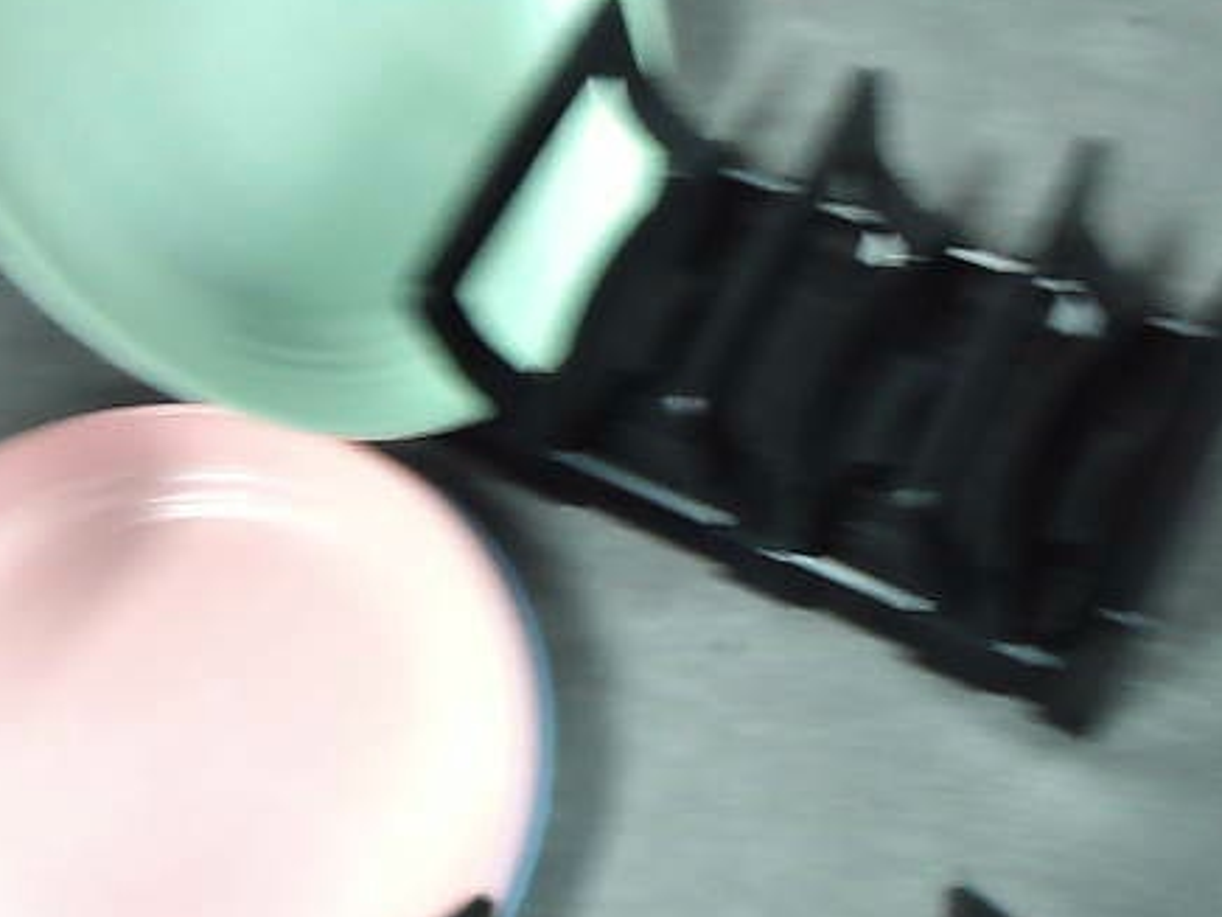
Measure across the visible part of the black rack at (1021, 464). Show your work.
Real size ≈ 17.8 cm
Opposite edges: (499, 153), (1201, 456)
Size in the image = √((1201 - 499)² + (456 - 153)²) = 765 px
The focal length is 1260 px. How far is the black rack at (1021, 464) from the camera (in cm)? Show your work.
Depth = focal length × real size / size in the image = 1260 × 17.8 / 765 = 29.3 cm
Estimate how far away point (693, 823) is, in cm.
32.5
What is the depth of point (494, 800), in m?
0.317
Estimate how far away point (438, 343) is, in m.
0.309
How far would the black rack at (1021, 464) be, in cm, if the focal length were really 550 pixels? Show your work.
Depth = focal length × real size / size in the image = 550 × 17.8 / 765 = 12.8 cm
